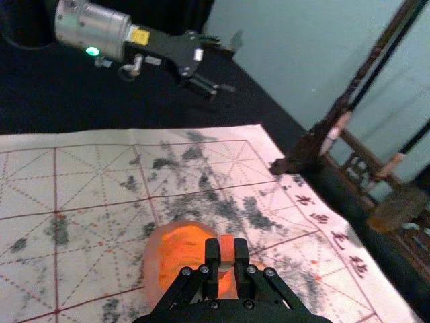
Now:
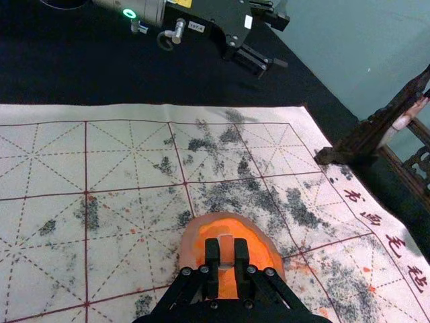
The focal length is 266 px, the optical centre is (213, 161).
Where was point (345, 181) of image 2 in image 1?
[297, 187]
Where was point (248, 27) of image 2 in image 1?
[199, 59]
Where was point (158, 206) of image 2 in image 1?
[124, 219]
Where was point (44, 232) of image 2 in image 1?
[15, 249]
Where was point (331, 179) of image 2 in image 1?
[284, 186]
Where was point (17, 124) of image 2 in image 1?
out of view
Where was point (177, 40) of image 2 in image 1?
[136, 72]
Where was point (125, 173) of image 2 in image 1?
[93, 192]
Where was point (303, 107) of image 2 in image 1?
[259, 125]
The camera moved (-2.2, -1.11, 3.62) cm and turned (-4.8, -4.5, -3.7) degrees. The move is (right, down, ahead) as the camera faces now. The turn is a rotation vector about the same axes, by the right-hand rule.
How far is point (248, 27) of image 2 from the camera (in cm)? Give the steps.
In image 1: (199, 59)
Lens distortion: small
Without the rotation = (199, 59) rotated by (4.8, 4.5, 3.7) degrees = (227, 33)
Disparity in x = 227 - 248 = -21 px
Pixels from centre = 227 - 213 = 14 px
Depth = (focal length * move right - pixels from centre * move ahead) / disparity = (266 * (-2.2) - 14 * 3.62) / (-21) = (-585.2 - 50.68) / (-21) = -635.88 / (-21) = 30.3 cm
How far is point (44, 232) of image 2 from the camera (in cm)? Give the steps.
In image 1: (15, 249)
Lens distortion: small
Without the rotation = (15, 249) rotated by (4.8, 4.5, 3.7) degrees = (45, 210)
Disparity in y = 210 - 232 = -22 px
Pixels from centre = 210 - 161 = 49 px
Depth = (focal length * move down - pixels from centre * move ahead) / disparity = (266 * (-1.11) - 49 * 3.62) / (-22) = (-295.26 - 177.38) / (-22) = -472.64 / (-22) = 21.5 cm
